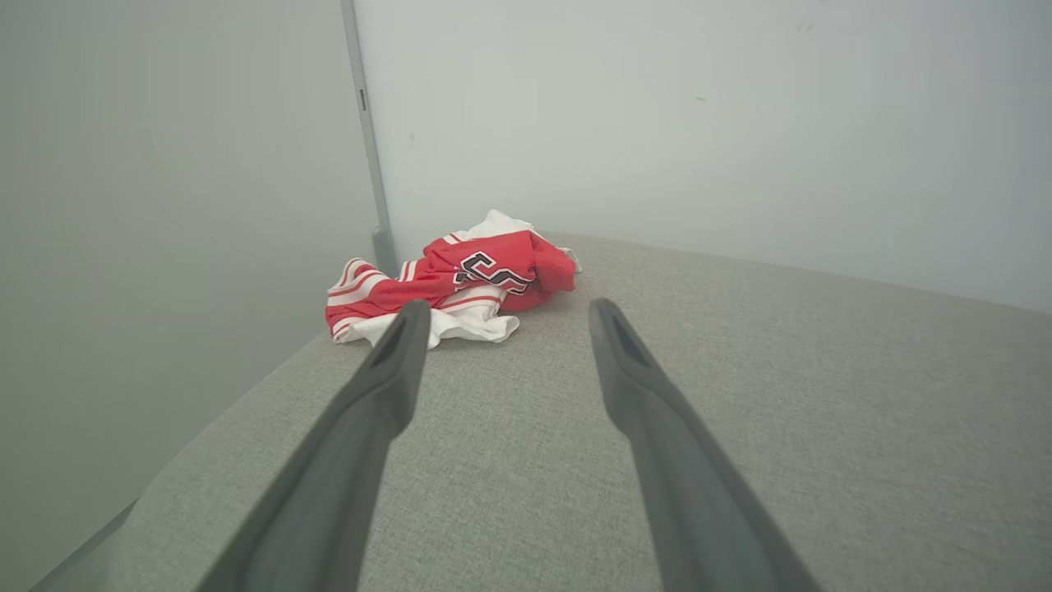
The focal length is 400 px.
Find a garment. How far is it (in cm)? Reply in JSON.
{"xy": [491, 268], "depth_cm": 32.8}
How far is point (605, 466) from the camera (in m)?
0.232
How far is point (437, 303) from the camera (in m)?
0.346
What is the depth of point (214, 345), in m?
0.604
